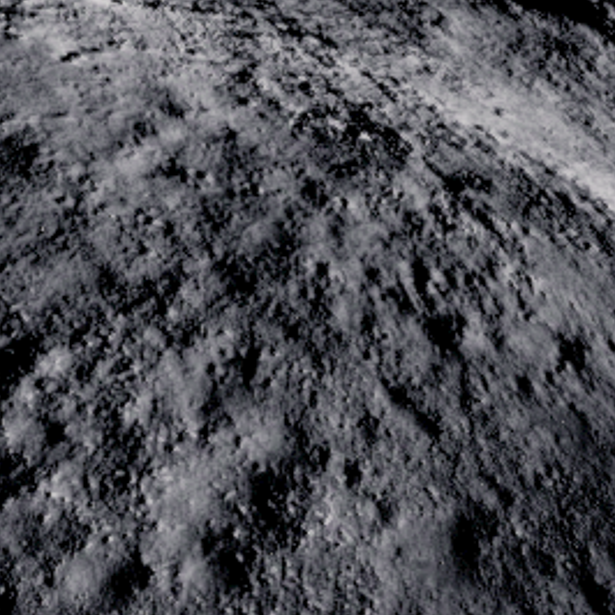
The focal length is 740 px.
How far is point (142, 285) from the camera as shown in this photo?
1249 centimetres

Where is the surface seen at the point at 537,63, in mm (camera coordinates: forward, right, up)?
(57912, 18255, 19060)

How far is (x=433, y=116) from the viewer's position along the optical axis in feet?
94.6

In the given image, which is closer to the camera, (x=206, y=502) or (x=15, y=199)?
(x=206, y=502)

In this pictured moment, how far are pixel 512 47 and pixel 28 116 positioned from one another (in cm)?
5121

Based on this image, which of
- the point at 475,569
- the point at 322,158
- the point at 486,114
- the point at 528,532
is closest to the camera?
the point at 475,569

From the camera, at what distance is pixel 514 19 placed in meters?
68.4

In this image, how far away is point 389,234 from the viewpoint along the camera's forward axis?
54.7ft

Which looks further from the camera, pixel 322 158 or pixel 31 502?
pixel 322 158

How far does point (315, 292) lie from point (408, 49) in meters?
33.9

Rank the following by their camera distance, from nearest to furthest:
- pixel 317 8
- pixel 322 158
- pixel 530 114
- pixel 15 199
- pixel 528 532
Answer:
pixel 528 532
pixel 15 199
pixel 322 158
pixel 530 114
pixel 317 8

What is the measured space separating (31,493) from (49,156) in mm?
7915

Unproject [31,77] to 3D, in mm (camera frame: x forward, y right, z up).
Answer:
(17493, -5388, 4600)

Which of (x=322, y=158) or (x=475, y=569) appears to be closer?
(x=475, y=569)

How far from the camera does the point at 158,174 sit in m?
15.7

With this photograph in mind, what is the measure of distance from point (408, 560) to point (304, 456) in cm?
207

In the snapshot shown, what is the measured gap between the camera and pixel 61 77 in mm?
18023

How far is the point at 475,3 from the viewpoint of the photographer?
222 feet

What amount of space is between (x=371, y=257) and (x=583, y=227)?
9.64 metres

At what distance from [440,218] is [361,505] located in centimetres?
1027

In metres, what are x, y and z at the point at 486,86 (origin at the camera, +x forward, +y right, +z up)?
(44.13, 10.80, 12.96)

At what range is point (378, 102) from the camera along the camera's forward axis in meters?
26.8

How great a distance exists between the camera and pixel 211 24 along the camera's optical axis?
2785 centimetres
